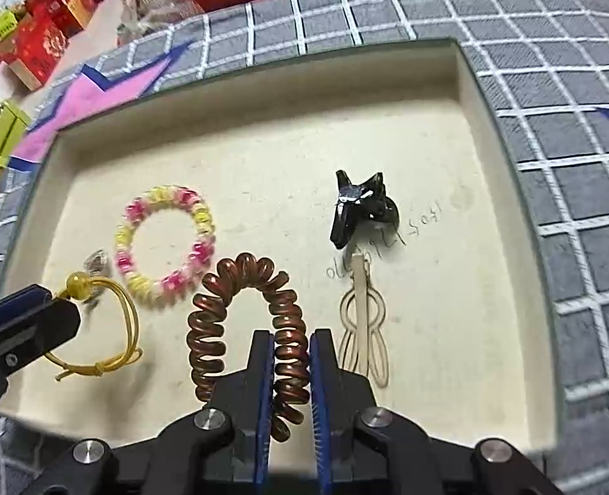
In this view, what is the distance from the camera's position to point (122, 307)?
0.662 ft

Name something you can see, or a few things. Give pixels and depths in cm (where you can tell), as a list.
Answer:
- coppery spiral hair tie (241, 313)
- pale looped hairpin (366, 327): 16.5 cm

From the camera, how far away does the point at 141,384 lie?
0.179 m

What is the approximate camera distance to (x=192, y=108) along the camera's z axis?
240 millimetres

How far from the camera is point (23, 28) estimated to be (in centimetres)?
148.0

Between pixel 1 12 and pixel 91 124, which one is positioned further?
pixel 1 12

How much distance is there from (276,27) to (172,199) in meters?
0.190

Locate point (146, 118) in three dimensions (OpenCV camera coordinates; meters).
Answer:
(-0.109, -0.089, 0.247)

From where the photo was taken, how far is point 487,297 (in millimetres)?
160

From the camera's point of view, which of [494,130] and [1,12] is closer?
[494,130]

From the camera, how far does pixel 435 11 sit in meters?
0.268

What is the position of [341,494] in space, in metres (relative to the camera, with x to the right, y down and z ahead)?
(0.007, 0.046, 0.063)

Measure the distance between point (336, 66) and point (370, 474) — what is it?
8.36 inches

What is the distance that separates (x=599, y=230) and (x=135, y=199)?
10.75 inches

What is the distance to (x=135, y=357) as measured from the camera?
185 millimetres

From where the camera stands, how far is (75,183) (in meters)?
0.268

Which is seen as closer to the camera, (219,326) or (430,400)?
(219,326)
